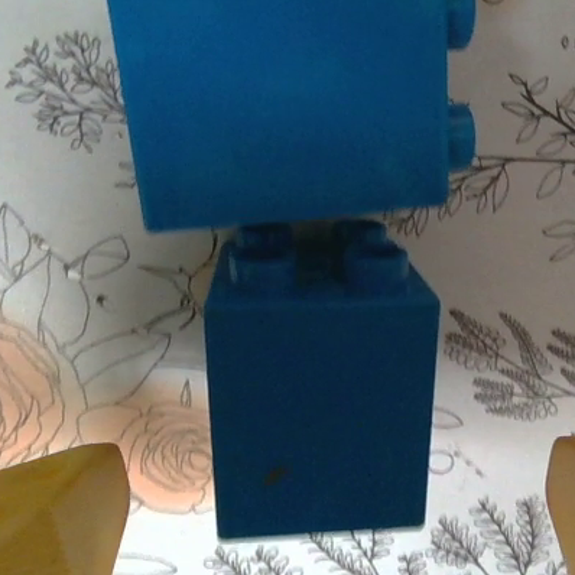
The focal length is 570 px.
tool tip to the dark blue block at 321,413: 2 centimeters
